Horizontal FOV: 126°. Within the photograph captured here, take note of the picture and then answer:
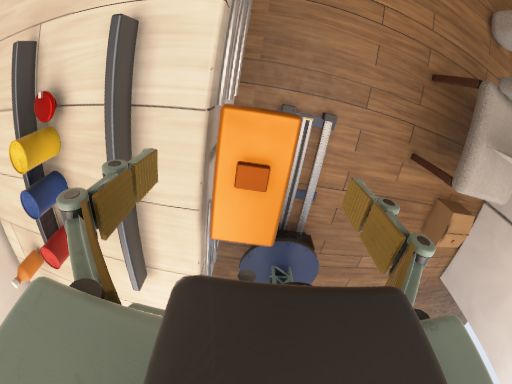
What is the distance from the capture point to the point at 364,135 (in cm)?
122.7

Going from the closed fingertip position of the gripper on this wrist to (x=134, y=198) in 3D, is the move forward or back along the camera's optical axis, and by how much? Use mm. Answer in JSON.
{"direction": "back", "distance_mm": 38}

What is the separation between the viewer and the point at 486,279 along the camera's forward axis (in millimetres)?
1212

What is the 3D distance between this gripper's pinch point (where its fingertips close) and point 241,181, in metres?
0.14

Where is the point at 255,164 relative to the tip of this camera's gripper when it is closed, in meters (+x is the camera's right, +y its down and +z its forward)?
(0.001, -0.028, 0.135)

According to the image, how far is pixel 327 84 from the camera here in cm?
110.6

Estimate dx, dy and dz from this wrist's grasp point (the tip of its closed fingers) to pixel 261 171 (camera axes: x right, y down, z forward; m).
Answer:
(0.010, -0.018, 0.132)

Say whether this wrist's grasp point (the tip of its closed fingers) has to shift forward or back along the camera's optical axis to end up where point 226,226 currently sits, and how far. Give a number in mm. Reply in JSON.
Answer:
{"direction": "forward", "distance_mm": 195}

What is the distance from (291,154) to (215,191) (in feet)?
0.44

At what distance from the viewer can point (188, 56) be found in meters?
0.30

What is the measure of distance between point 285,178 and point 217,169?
0.347ft

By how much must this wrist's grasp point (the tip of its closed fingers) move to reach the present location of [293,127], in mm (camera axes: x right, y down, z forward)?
(56, -81, 118)

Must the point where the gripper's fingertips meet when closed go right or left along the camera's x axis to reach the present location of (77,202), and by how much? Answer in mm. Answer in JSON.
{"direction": "left", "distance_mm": 95}

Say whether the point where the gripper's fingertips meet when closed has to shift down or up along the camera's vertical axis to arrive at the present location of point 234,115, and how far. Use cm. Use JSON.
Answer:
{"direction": "up", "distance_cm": 9.6}

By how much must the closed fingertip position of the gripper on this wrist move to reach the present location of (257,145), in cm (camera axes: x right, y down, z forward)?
(0.4, -5.6, 13.0)

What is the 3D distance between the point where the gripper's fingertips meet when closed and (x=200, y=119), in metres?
0.19

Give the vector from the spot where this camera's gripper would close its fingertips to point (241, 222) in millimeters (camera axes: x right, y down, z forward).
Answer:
(-23, 64, 191)

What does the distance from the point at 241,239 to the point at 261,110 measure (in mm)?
225

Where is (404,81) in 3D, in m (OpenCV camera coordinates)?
(0.869, -0.646, 1.065)

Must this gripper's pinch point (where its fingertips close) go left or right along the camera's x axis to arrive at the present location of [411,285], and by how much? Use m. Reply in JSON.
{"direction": "right", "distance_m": 0.083}
